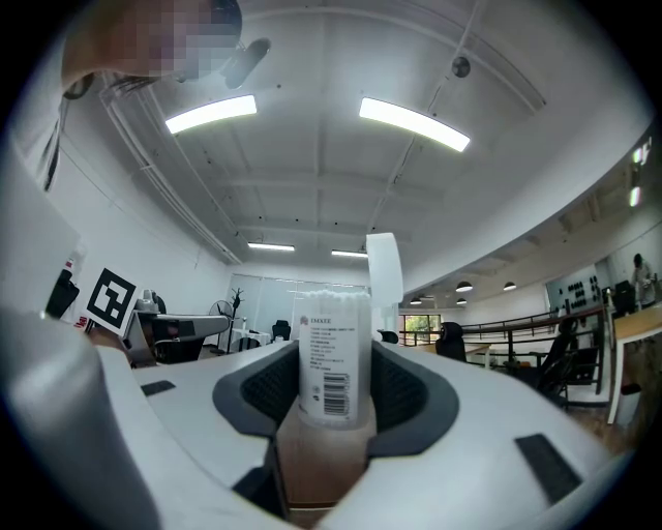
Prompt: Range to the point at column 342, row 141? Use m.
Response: approximately 2.09 m

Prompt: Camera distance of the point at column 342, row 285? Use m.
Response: approximately 4.63 m

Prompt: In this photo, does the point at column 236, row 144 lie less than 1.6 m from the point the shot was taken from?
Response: no

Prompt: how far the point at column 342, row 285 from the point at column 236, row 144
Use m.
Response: approximately 4.20 m

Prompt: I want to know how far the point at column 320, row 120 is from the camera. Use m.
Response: approximately 1.76 m

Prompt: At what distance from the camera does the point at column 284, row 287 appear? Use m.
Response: approximately 4.44 m

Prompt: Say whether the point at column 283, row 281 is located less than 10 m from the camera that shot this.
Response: yes

